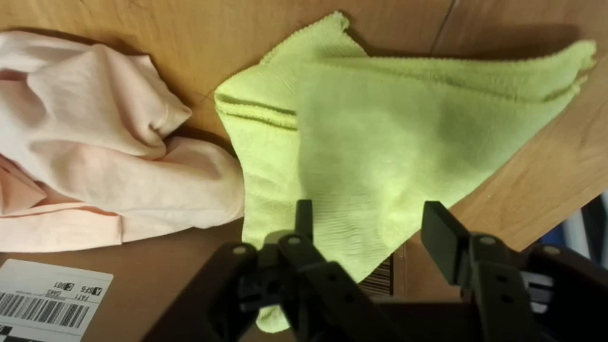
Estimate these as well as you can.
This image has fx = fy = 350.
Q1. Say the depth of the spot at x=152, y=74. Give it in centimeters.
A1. 21.6 centimeters

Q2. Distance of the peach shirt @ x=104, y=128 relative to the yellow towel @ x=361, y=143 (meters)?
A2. 0.143 meters

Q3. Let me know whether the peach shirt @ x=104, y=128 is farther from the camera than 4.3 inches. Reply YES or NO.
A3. YES

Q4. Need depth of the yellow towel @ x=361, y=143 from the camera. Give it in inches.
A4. 7.6 inches

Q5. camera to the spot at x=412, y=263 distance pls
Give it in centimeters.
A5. 34.4 centimeters

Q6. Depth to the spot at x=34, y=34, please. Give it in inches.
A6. 8.1 inches

